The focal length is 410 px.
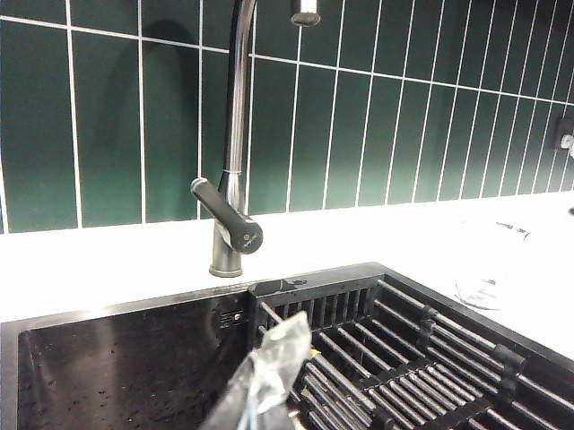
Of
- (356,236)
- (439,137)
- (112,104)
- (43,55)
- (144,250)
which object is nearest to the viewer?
(43,55)

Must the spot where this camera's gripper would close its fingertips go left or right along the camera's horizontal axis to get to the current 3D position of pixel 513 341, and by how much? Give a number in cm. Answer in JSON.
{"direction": "right", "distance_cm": 24.5}

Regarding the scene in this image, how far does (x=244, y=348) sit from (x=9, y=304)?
0.266m

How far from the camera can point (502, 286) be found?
51.5 centimetres

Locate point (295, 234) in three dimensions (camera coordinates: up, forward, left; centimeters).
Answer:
(-3.1, 69.1, -0.1)

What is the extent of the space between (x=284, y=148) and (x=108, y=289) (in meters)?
0.330

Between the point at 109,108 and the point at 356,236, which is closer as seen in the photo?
the point at 109,108

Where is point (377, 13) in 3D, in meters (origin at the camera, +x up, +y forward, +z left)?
(0.339, 0.684, -0.138)

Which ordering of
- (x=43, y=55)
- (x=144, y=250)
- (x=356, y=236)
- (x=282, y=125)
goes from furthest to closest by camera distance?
1. (x=356, y=236)
2. (x=282, y=125)
3. (x=144, y=250)
4. (x=43, y=55)

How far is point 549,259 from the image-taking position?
742mm

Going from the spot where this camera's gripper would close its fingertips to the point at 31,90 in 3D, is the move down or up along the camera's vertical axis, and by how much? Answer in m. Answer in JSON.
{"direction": "up", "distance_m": 0.177}

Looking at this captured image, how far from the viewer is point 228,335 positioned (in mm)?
504

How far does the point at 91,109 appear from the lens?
0.491m

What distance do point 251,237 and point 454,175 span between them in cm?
59.0

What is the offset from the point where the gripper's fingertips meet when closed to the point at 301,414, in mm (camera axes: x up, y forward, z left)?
(-169, 330, -17)

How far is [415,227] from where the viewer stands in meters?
0.854

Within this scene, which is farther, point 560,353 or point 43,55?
point 43,55

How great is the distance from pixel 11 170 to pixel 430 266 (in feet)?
1.934

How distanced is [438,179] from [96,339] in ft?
2.345

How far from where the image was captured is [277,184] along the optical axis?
2.172ft

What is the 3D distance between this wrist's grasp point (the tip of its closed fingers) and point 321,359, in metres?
0.320

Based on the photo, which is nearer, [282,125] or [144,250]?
[144,250]

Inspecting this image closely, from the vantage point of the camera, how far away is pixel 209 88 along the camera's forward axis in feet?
1.838

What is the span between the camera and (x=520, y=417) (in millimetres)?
415

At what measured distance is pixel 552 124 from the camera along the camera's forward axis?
3.478ft

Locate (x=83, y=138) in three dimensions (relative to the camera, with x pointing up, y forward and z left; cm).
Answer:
(9.4, 49.5, 25.5)

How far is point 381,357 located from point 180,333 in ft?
0.846
